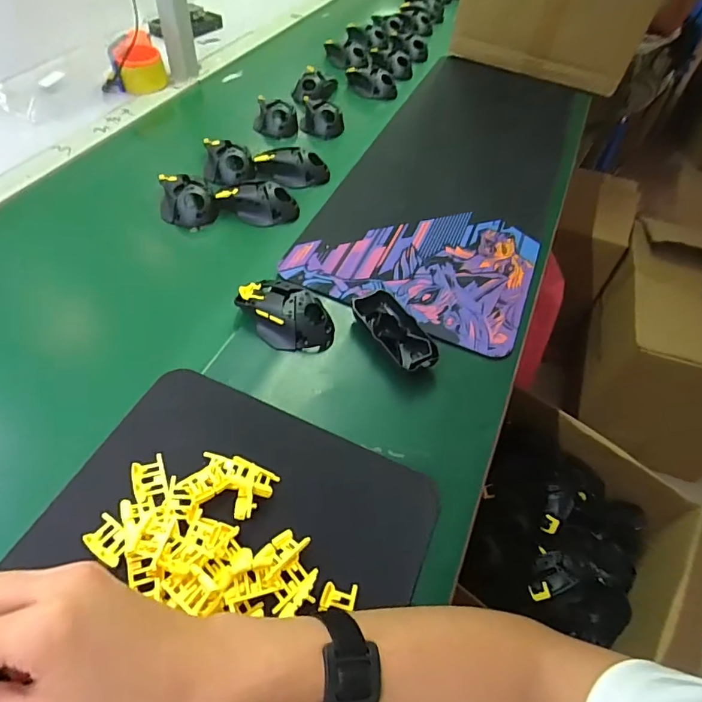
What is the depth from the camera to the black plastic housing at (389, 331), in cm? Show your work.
Edges: (363, 297), (431, 367)
Physical size across the view ≈ 10.9 cm
Size in the image = √((431 − 363)² + (367 − 297)²) = 98 px
Focal length ≈ 480 px
Depth = focal length × physical size ÷ size in the image = 480 × 10.9 ÷ 98 = 53.4 cm
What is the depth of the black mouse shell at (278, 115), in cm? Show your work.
Edges: (253, 123), (298, 124)
Physical size across the view ≈ 7.8 cm
Size in the image = √((298 − 253)² + (124 − 123)²) = 45 px
Depth = focal length × physical size ÷ size in the image = 480 × 7.8 ÷ 45 = 83.2 cm
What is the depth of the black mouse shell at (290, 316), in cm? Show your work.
Edges: (242, 312), (328, 312)
Physical size across the view ≈ 9.6 cm
Size in the image = 328 − 242 = 86 px
Depth = focal length × physical size ÷ size in the image = 480 × 9.6 ÷ 86 = 53.6 cm
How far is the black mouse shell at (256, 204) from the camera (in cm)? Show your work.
Edges: (215, 201), (296, 201)
Physical size across the view ≈ 11.3 cm
Size in the image = 296 − 215 = 81 px
Depth = focal length × physical size ÷ size in the image = 480 × 11.3 ÷ 81 = 67.0 cm
